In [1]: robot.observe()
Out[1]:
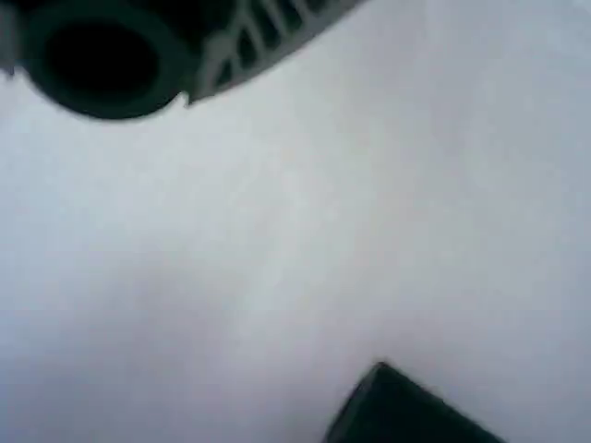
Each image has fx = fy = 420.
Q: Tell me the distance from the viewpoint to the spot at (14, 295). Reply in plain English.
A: It's 21 cm away.
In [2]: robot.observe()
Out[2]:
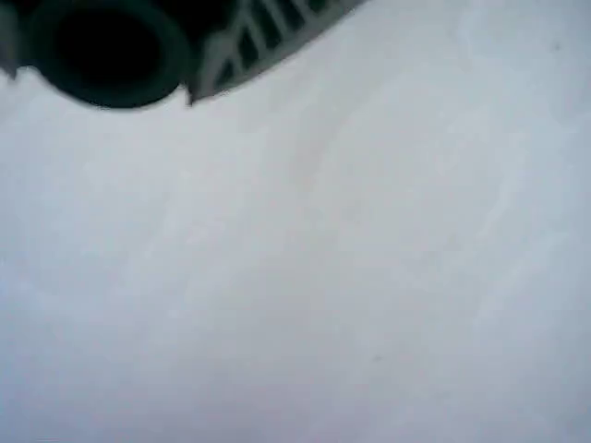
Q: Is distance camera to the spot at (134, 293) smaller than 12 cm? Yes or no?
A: No
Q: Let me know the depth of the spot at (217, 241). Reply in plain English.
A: 27 cm.
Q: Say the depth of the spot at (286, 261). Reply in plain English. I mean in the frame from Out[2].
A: I'd estimate 28 cm.
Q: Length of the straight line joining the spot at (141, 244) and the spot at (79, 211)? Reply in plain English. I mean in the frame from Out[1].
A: ~3 cm
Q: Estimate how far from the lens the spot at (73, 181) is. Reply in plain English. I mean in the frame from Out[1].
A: Looks like 18 cm.
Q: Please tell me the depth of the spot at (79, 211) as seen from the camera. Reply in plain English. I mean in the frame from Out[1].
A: Looks like 18 cm.
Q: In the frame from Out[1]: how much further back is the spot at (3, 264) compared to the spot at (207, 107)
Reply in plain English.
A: by 3 cm
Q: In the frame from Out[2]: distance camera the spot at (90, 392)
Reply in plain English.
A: Close to 28 cm.
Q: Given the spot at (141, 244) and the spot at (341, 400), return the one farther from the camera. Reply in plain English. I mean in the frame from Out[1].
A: My answer is the spot at (341, 400).
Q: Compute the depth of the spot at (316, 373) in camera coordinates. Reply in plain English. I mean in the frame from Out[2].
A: Somewhere near 28 cm.
